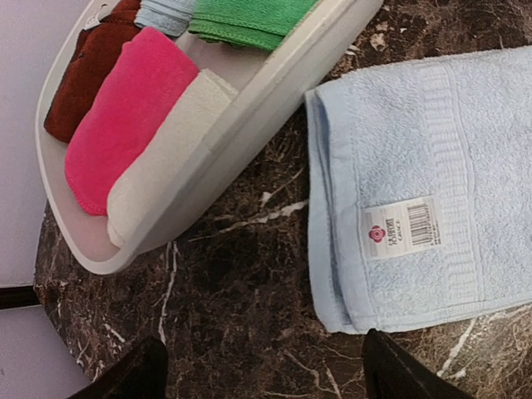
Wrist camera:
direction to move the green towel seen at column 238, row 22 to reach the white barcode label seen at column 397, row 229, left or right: right
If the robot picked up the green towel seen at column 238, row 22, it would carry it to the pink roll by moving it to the left in the frame.
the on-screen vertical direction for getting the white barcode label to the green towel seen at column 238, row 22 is up
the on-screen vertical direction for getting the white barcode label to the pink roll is up
